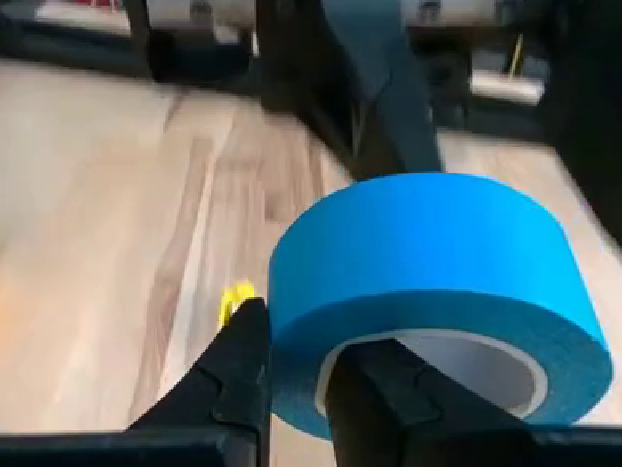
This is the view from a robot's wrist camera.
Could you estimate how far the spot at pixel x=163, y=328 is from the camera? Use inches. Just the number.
10.4
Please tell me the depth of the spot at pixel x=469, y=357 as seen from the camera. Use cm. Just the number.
9.4
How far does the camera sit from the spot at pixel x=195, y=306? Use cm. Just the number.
28.0
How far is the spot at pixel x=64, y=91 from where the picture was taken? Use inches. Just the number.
17.7
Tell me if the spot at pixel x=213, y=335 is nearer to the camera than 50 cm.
Yes
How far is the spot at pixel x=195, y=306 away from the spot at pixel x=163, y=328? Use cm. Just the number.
2.4
